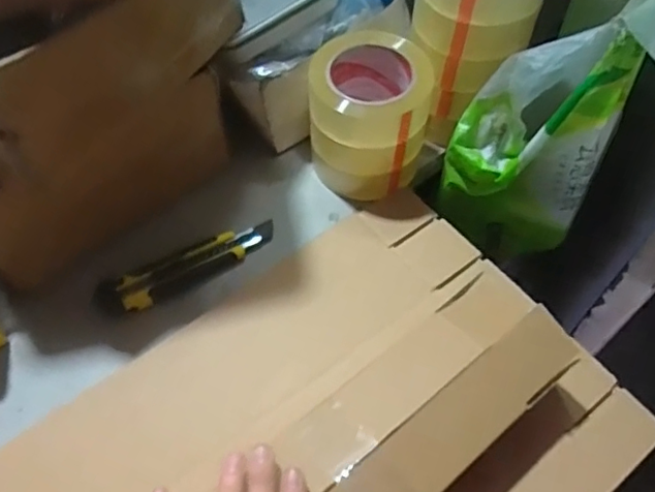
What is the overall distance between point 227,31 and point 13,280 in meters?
0.296

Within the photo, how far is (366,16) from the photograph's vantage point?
61.2 cm

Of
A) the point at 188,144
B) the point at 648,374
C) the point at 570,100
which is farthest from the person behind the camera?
the point at 648,374

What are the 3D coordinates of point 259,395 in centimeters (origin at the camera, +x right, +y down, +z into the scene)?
(-5.7, 12.6, 51.5)

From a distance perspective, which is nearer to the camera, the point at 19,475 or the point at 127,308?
the point at 19,475

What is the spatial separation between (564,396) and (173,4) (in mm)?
446

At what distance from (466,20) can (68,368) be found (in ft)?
1.528

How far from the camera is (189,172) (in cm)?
59.5

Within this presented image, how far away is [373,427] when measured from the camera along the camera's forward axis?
0.427 meters

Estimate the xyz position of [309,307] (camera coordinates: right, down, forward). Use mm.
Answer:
(-16, 56, 554)

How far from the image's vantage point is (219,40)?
554 millimetres

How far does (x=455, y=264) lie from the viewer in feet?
1.918

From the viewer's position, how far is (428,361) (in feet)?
1.493

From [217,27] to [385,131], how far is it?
0.597ft

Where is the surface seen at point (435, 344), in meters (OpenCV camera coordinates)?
(0.082, 0.075, 0.464)

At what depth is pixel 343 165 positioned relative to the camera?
61.3 cm

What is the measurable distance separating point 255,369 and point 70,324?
17.5 centimetres

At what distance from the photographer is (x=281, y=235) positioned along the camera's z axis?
0.609 metres

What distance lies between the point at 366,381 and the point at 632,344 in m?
0.997

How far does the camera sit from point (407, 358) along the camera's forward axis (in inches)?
18.21

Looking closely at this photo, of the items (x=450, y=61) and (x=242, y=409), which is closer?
(x=242, y=409)

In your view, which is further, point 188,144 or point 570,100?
point 188,144

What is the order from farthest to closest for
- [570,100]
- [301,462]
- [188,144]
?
1. [188,144]
2. [570,100]
3. [301,462]
